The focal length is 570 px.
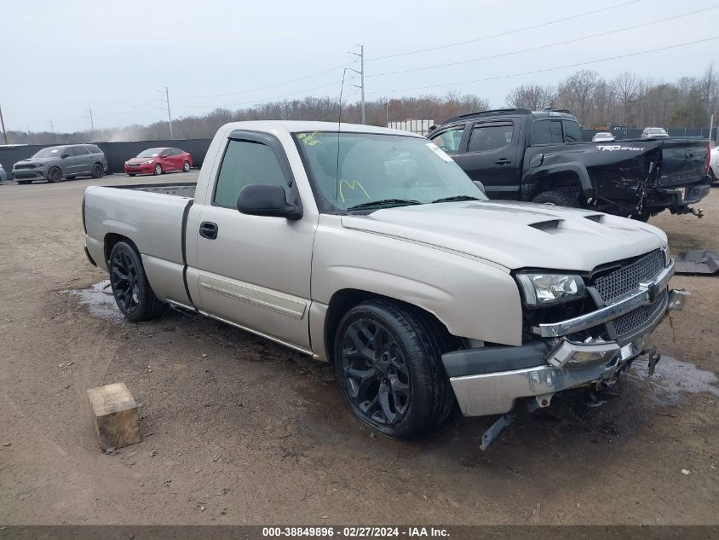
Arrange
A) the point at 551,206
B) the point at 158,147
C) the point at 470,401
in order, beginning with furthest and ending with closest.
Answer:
the point at 158,147
the point at 551,206
the point at 470,401

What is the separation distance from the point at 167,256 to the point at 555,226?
3.07 metres

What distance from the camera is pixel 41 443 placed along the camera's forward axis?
338 centimetres

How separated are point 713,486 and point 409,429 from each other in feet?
4.94

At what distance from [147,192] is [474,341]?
12.3 ft

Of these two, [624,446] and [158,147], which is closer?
[624,446]

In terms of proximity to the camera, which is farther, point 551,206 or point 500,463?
point 551,206

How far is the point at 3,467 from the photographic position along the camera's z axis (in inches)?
123

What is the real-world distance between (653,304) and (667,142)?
4835 millimetres

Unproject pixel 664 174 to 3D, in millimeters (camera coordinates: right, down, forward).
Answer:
(3938, -1230, 7376)

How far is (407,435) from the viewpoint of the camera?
312 centimetres

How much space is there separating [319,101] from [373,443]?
4366mm

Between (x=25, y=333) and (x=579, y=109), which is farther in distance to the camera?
(x=579, y=109)

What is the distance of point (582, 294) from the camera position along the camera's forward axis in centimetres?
274

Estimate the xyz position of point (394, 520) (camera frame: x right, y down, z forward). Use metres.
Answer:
(0.16, 1.14, 2.62)

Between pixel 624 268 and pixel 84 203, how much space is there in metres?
5.20

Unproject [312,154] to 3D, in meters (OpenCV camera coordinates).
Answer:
(-0.31, -0.76, 3.80)

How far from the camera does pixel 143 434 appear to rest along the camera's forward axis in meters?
3.44

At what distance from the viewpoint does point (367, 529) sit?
2564 millimetres

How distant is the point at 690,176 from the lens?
7622 millimetres

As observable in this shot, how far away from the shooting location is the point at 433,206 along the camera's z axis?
148 inches

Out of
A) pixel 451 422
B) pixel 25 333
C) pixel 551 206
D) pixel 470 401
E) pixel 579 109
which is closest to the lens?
pixel 470 401

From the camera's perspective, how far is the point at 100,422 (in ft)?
10.6
